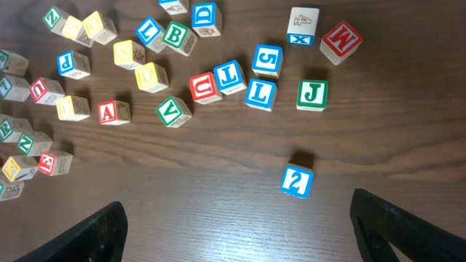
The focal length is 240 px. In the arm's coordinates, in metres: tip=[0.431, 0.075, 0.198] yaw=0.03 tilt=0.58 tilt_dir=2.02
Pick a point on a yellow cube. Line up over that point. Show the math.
Yellow cube: at (151, 73)
Going straight down, the gripper lands at: (274, 173)
Offset right in the picture ≈ -0.153 m
Offset up in the picture ≈ 0.130 m
Picture right, in the arm's axes = (cos(yaw), sin(yaw)) = (cos(0.03), sin(0.03)) = (1.000, 0.030)
Picture up, in the arm's axes = (-sin(yaw), cos(yaw)) = (-0.030, 1.000)
Move = offset right × picture right + offset up × picture up = -0.153 × (1.000, 0.030) + 0.130 × (-0.030, 1.000) = (-0.157, 0.125) m
Goal = tip + move = (0.431, 0.075) + (-0.157, 0.125) = (0.274, 0.200) m
Distance to move = √((-0.157)² + 0.125²) = 0.201 m
Lined up before moving (within 0.02 m)? 0.201 ≥ 0.02, so no
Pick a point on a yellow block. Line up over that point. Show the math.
Yellow block: at (92, 22)
Going straight down, the gripper lands at: (274, 173)
Offset right in the picture ≈ -0.251 m
Offset up in the picture ≈ 0.213 m
Picture right, in the arm's axes = (cos(yaw), sin(yaw)) = (cos(0.03), sin(0.03)) = (1.000, 0.030)
Picture up, in the arm's axes = (-sin(yaw), cos(yaw)) = (-0.030, 1.000)
Move = offset right × picture right + offset up × picture up = -0.251 × (1.000, 0.030) + 0.213 × (-0.030, 1.000) = (-0.257, 0.205) m
Goal = tip + move = (0.431, 0.075) + (-0.257, 0.205) = (0.174, 0.280) m
Distance to move = √((-0.257)² + 0.205²) = 0.329 m
Lined up before moving (within 0.02 m)? 0.329 ≥ 0.02, so no
